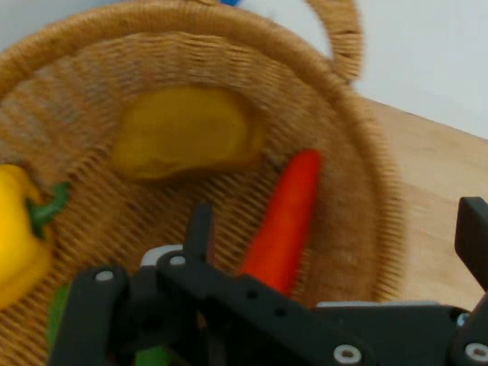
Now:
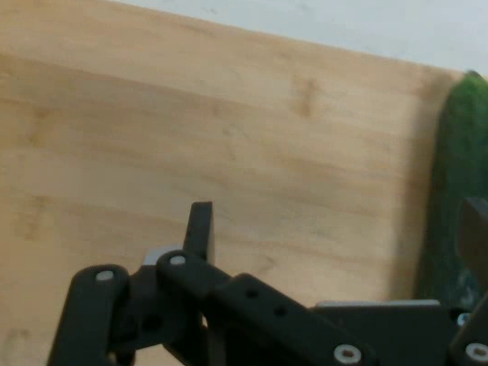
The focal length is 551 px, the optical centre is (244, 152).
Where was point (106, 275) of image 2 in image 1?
on the gripper
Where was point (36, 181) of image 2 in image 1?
hidden
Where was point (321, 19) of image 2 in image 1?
out of view
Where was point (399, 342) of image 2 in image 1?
on the gripper
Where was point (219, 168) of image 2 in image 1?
out of view
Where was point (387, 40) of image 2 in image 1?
out of view
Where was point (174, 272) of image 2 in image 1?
on the gripper
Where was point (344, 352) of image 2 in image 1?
on the gripper
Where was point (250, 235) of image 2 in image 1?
out of view
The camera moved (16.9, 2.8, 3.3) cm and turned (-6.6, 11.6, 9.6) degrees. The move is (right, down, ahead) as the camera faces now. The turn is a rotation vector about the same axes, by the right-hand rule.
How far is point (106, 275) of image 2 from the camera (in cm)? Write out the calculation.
Same point in image 1: it moves with the camera, so can't triangulate
Estimated depth: about 13.0 cm
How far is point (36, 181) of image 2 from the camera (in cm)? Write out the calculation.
Same point in image 1: hidden, so can't triangulate
Estimated depth: about 31.0 cm
